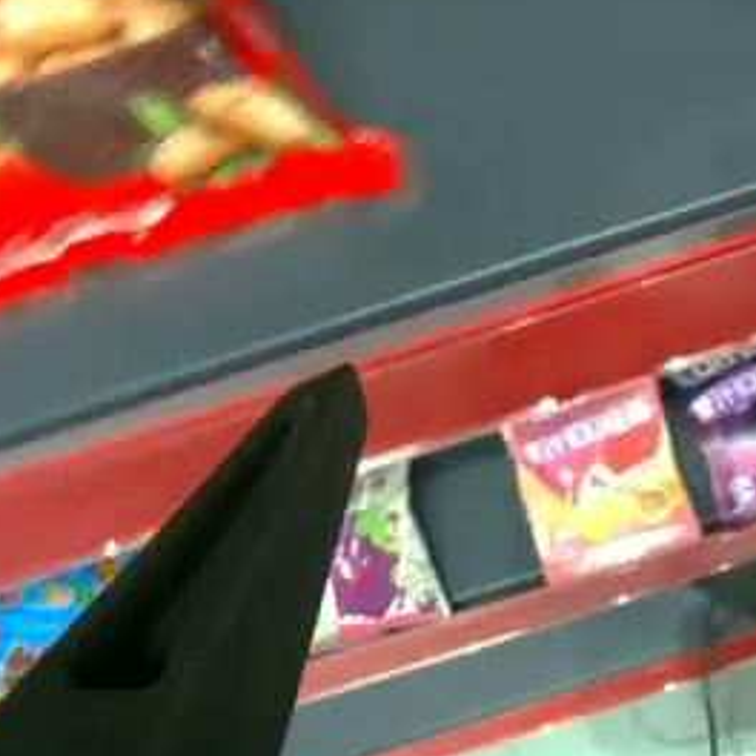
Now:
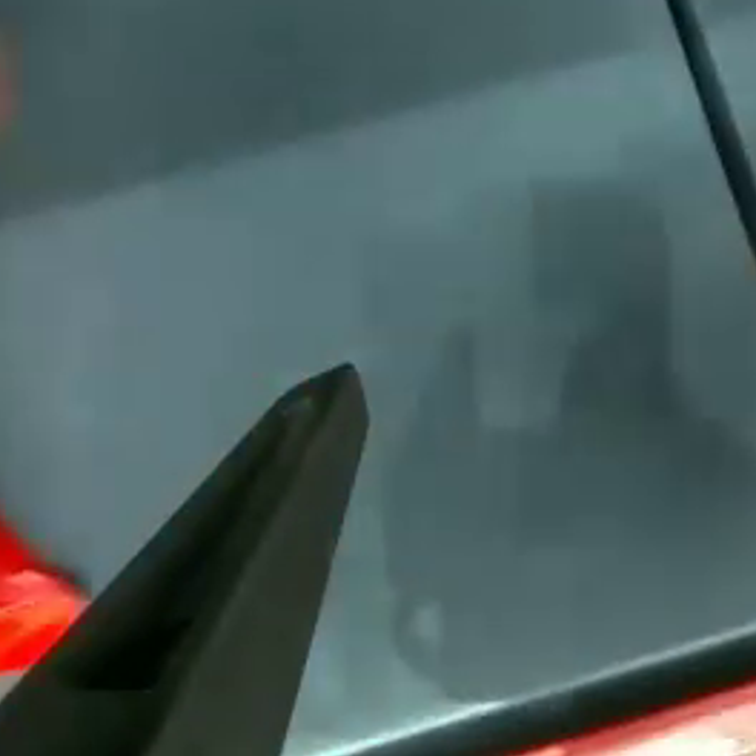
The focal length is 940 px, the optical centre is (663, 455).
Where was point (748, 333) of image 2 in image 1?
out of view
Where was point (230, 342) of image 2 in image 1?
out of view
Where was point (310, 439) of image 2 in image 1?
on the gripper
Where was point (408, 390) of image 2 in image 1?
[616, 19]
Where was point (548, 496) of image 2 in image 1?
[720, 77]
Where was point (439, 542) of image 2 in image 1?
[643, 109]
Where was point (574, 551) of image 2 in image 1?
[740, 109]
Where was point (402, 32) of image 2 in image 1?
out of view
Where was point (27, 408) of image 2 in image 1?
[354, 47]
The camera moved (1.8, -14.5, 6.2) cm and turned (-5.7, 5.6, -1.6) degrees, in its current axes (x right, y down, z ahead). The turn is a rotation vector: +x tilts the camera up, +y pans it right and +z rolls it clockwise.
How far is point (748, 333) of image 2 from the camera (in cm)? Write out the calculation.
In image 1: out of view, so can't triangulate
Depth by eye ≈ 20.5 cm
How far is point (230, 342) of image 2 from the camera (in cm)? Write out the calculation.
In image 1: out of view, so can't triangulate
Depth by eye ≈ 20.2 cm
